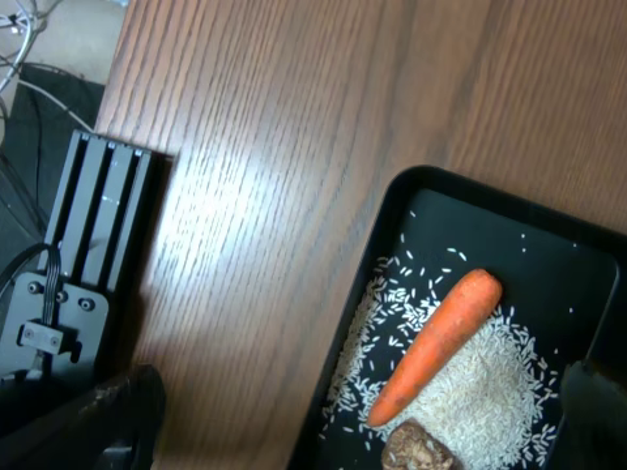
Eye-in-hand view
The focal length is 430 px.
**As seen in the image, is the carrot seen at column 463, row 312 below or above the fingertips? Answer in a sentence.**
The carrot seen at column 463, row 312 appears above the fingertips in the image.

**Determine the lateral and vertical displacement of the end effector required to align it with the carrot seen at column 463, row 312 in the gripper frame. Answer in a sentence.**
Move the gripper 6.6 cm to the right and 9.5 cm down.

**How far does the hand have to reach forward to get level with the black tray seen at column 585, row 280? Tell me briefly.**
Still 18.4 cm.

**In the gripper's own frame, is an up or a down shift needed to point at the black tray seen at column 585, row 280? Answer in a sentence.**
Go down.

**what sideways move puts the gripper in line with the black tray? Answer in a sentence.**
My estimate is 15.8 cm to the right.

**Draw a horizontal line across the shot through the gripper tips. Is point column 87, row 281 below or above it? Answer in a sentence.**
Point column 87, row 281 appears above the gripper tips in the shot.

